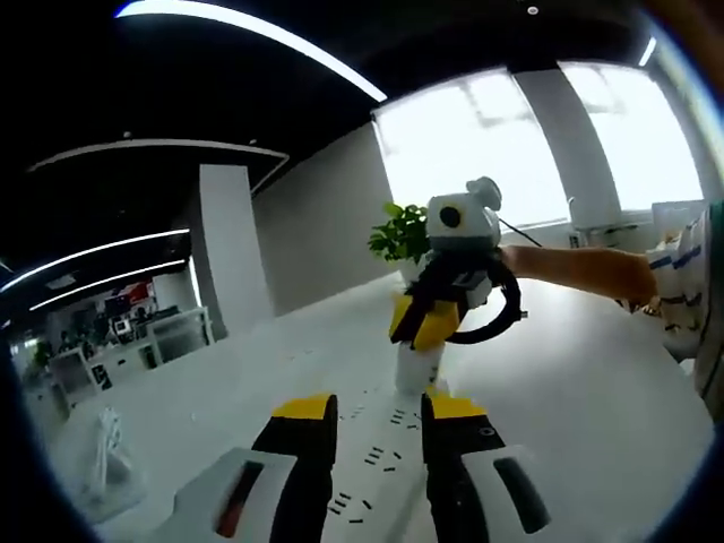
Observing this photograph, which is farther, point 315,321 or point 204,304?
point 204,304

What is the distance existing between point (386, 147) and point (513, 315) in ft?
8.727

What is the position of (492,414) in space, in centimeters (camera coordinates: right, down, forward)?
(10.9, 11.6, 17.6)

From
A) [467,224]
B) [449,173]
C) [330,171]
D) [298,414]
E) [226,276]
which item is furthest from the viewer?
[330,171]

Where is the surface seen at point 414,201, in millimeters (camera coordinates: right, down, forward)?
(427, -866, 2328)

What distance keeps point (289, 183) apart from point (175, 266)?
12.529ft

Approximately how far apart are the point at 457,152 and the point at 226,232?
260.6cm

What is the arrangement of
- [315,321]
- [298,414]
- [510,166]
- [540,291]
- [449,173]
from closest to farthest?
1. [298,414]
2. [540,291]
3. [315,321]
4. [510,166]
5. [449,173]

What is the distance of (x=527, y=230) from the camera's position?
1.828 metres

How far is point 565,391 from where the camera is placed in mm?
157

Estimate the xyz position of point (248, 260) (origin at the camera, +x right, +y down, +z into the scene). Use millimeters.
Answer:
(-1460, -303, 2538)

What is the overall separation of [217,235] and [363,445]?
9.114 feet

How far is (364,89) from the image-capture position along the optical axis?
5.490 ft

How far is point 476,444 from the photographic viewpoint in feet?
0.195

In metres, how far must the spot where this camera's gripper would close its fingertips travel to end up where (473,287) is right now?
0.126

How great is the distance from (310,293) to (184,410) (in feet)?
10.115

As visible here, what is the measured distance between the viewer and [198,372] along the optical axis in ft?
1.482

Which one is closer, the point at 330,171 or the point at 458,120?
the point at 458,120

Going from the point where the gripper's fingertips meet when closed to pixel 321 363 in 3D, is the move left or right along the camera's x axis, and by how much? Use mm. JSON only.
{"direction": "left", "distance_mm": 88}

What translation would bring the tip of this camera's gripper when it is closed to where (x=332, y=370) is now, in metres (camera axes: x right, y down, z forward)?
(-0.064, 0.086, 0.245)

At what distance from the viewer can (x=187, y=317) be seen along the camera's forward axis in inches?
43.49

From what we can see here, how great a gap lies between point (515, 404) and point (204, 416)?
15.82 inches

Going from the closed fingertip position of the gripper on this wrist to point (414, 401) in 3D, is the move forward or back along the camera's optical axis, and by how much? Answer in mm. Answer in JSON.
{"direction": "forward", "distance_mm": 70}

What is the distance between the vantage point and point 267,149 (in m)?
2.482

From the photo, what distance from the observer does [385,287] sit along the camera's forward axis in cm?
118.1

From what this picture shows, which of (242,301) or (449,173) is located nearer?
(449,173)

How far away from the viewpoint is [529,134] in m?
1.561
